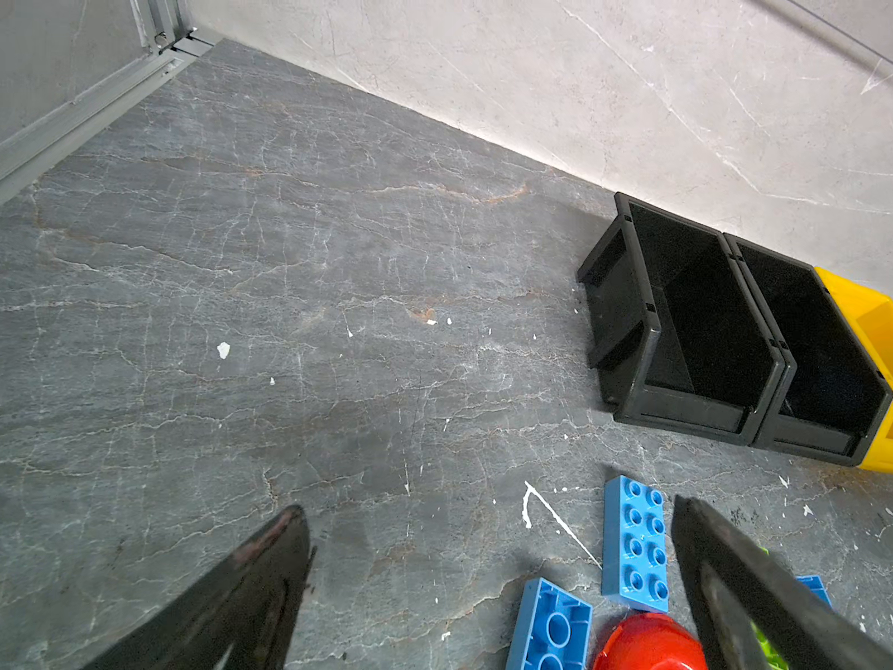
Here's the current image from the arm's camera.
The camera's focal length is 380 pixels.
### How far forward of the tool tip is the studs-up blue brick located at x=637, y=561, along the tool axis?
Approximately 7.7 centimeters.

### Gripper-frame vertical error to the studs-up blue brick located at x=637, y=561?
Down by 13.6 centimeters.

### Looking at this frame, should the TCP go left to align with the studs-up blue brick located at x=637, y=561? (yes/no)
No.

